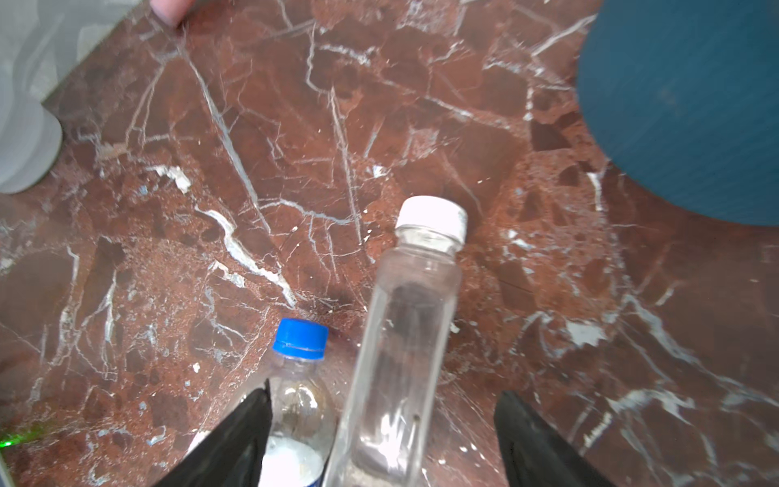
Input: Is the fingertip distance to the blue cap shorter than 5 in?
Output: yes
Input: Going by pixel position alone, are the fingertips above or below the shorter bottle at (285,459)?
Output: above
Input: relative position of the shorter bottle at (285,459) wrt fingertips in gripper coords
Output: left 1.8 in; down 2.6 in; forward 0.7 in
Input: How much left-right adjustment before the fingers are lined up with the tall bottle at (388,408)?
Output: right 0.2 in
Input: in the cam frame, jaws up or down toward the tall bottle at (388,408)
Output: down
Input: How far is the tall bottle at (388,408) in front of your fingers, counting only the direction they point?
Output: roughly 0.5 in
